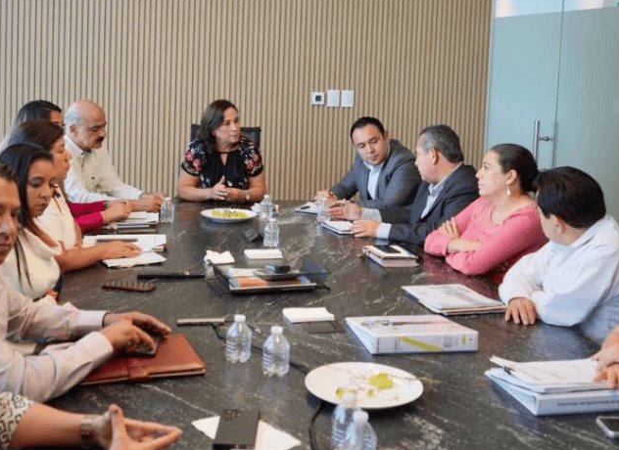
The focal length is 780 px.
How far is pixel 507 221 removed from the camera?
307cm

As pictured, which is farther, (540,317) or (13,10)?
(13,10)

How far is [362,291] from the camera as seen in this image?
8.79ft

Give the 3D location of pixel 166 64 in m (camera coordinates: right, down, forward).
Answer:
(-1.11, -1.25, 6.05)

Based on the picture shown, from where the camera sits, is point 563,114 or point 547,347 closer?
point 547,347

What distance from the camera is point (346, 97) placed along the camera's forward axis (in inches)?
251

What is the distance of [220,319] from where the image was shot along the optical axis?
221 cm

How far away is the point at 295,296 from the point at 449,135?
1.67 metres

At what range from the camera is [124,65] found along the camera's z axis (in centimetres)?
599

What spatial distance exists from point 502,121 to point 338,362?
4.26 meters

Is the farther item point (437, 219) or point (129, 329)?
point (437, 219)

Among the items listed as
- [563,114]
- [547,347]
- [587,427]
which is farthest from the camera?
[563,114]

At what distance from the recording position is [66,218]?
3.14 m

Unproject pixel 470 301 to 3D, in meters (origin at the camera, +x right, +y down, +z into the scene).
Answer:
(0.51, 0.25, 2.48)

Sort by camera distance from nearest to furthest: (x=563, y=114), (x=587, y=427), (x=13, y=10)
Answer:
1. (x=587, y=427)
2. (x=563, y=114)
3. (x=13, y=10)

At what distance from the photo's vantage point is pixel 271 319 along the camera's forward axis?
228 cm

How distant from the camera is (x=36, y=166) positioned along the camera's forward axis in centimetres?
245

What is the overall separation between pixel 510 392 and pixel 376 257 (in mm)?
1457

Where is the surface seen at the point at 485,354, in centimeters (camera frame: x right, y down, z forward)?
(46, 34, 203)

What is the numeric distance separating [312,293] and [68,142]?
249 cm

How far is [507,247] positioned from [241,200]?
2244mm

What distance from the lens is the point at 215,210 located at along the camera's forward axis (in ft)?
13.9

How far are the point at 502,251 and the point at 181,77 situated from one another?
3.78 m
